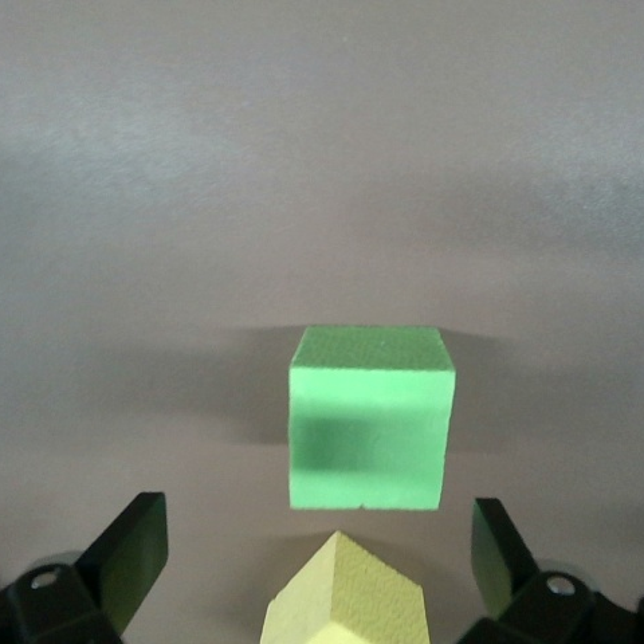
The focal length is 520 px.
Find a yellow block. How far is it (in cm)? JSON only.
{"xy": [346, 593], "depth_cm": 24.4}
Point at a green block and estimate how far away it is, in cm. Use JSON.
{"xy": [369, 417], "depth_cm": 19.3}
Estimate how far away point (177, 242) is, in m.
0.238
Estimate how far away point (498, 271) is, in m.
0.237
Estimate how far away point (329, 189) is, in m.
0.230
